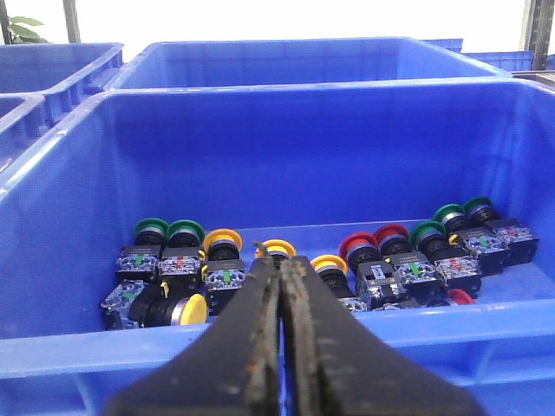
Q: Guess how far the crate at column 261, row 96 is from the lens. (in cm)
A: approximately 40.8 cm
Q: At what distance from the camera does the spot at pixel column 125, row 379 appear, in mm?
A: approximately 142 mm
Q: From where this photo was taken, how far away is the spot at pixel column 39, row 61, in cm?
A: approximately 66.6 cm
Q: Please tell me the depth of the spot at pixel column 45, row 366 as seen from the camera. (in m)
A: approximately 0.132 m
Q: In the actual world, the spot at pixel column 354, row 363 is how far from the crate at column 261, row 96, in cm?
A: approximately 36.1 cm
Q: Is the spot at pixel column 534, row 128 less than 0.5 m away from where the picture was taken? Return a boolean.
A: true
